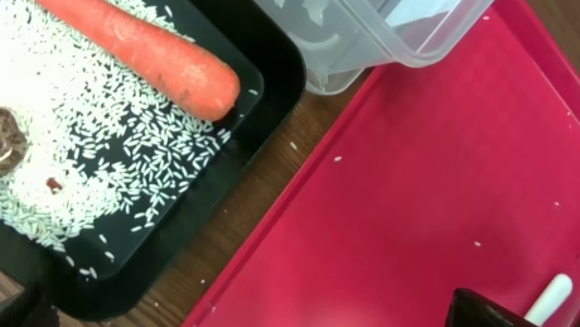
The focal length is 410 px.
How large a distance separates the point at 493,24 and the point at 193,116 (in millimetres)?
269

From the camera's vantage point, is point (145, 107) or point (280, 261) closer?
point (145, 107)

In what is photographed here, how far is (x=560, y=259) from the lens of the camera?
0.40 metres

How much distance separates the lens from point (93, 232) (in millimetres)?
228

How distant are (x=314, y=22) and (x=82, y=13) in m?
0.13

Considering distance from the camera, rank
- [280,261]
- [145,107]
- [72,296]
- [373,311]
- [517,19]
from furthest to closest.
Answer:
[517,19], [373,311], [280,261], [145,107], [72,296]

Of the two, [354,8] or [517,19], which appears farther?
[517,19]

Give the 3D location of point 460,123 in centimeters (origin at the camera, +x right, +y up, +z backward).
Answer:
(13.6, 3.2, -34.2)

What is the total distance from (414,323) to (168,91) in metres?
0.26

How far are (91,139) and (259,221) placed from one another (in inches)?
4.38

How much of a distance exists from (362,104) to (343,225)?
8.8cm

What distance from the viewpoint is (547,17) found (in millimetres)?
386

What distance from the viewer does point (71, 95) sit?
21.9 centimetres

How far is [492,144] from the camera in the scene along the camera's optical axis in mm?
357

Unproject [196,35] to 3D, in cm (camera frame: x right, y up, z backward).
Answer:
(-5.9, 7.9, -25.0)

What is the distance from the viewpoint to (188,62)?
0.21 m

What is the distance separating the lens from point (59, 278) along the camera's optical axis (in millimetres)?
212

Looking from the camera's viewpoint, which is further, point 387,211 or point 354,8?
point 387,211

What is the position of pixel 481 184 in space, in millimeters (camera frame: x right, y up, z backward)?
(157, -18, -353)

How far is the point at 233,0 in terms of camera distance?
228mm

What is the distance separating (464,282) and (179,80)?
0.28 metres

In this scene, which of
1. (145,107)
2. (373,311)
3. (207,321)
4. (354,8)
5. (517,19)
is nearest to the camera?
(354,8)

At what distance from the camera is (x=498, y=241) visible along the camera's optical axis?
0.36m
